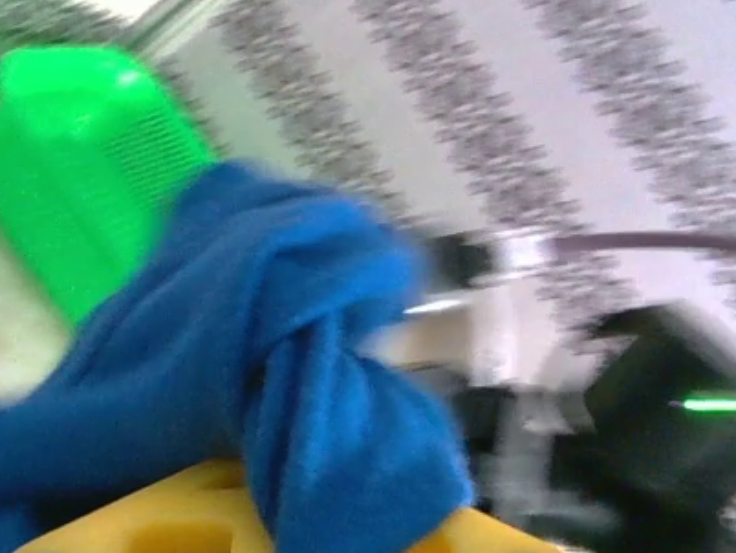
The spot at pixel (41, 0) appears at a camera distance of 0.604 metres.
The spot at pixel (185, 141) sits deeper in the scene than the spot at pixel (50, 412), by 0.624 metres.
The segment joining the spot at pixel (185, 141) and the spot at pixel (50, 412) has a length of 0.659 metres.
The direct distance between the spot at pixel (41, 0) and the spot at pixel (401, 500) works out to 0.667 metres.
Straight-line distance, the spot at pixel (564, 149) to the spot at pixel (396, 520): 0.650 metres.
